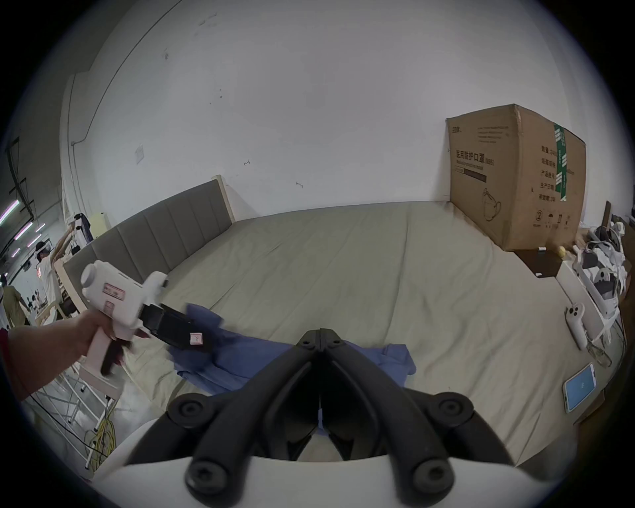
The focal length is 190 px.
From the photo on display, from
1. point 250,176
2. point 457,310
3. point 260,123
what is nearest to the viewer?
point 457,310

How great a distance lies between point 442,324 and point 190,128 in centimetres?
183.2

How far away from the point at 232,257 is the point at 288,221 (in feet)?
1.327

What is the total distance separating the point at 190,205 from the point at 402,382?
1.253 m

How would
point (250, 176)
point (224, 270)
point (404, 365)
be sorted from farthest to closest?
point (250, 176), point (224, 270), point (404, 365)

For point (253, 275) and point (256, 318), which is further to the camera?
point (253, 275)

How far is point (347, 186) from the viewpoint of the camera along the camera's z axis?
3.524ft

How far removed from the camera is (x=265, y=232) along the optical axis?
96.7 centimetres

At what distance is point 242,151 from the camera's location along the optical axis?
1.085 m

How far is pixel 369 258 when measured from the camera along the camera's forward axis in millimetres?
573

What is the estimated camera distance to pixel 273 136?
99.9cm

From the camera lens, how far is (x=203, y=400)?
0.049 meters

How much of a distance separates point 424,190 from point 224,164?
1353 mm

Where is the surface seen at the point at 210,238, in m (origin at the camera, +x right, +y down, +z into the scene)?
(-0.706, -0.104, 1.109)

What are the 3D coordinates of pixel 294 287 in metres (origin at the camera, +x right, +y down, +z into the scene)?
(-0.065, 0.092, 0.515)

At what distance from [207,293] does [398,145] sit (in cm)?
115.9

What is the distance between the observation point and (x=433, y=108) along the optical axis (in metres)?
0.699

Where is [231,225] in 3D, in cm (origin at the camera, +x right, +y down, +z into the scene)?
(-65.0, -22.2, 131.6)

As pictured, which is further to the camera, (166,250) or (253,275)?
(166,250)

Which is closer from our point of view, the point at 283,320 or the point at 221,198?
the point at 283,320

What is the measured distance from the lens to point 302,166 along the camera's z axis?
1068mm

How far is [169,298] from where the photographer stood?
1.888ft

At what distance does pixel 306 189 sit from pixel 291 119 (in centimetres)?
45.1
